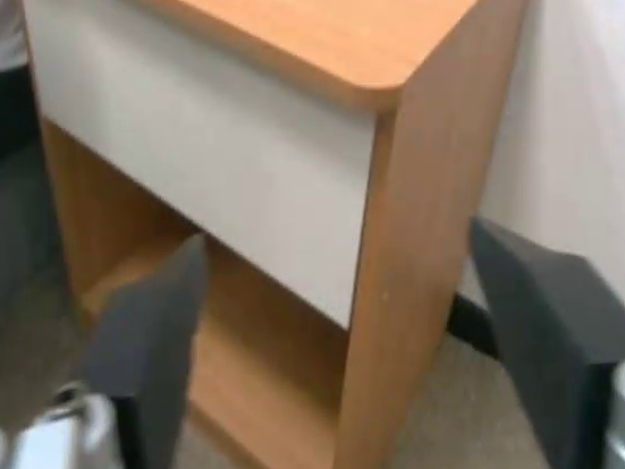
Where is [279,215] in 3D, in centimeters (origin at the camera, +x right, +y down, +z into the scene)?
(-2.5, -1.1, 41.3)

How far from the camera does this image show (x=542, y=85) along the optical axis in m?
0.600

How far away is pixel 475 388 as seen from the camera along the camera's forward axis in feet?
2.446

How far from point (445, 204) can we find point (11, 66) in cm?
45.4

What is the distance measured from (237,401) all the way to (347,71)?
0.383 meters

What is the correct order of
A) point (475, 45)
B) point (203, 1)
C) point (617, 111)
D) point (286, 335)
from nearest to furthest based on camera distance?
point (203, 1), point (475, 45), point (617, 111), point (286, 335)

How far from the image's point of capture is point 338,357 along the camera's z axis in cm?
66.4

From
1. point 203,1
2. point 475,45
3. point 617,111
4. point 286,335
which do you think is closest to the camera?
point 203,1

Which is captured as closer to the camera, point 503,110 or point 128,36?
point 128,36

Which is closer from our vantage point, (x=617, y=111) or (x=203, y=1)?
(x=203, y=1)

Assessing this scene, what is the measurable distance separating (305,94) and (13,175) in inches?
19.53

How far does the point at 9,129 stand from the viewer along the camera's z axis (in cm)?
61.0

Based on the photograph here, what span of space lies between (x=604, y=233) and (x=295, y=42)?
0.460 m

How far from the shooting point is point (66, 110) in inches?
20.59

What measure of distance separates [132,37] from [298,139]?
0.155 m

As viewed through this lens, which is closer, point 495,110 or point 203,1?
point 203,1

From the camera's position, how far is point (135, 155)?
48.8 cm

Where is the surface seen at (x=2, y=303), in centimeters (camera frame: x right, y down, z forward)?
(-41.1, 6.8, 72.4)

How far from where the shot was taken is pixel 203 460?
0.638 meters

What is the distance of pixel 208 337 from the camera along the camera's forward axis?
67.2 cm

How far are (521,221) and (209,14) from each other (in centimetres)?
47.0

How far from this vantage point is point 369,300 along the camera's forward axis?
40.1cm

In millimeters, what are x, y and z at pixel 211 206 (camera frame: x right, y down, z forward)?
(-84, -18, 456)
